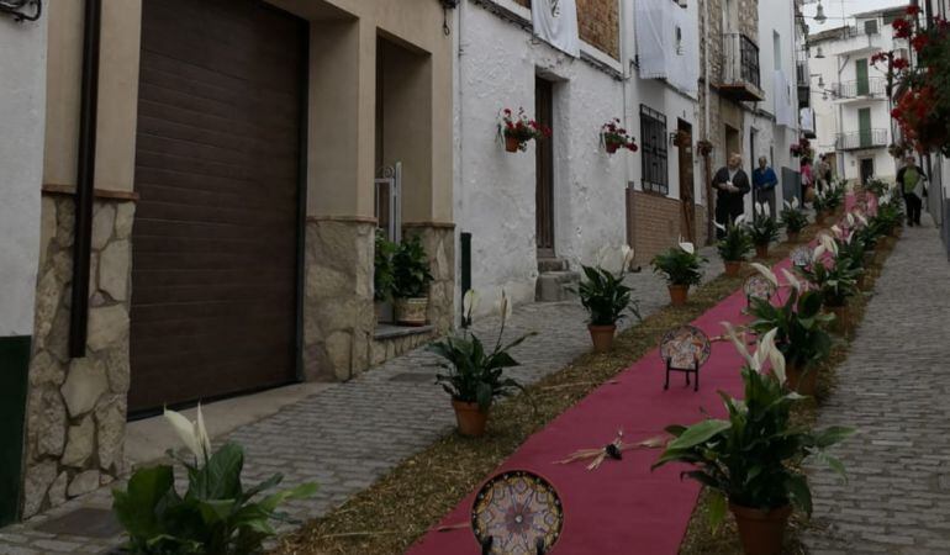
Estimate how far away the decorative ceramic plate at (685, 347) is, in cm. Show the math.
Edges: (660, 347), (711, 347)
Real size ≈ 35.0 cm
Size in the image = 711 - 660 = 51 px
Focal length ≈ 820 px
Distance = focal length · real size / size in the image = 820 · 35.0 / 51 = 562.7 cm
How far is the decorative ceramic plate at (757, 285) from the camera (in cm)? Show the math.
Edges: (743, 287), (775, 287)
Real size ≈ 25.9 cm
Size in the image = 775 - 743 = 32 px
Distance = focal length · real size / size in the image = 820 · 25.9 / 32 = 663.7 cm
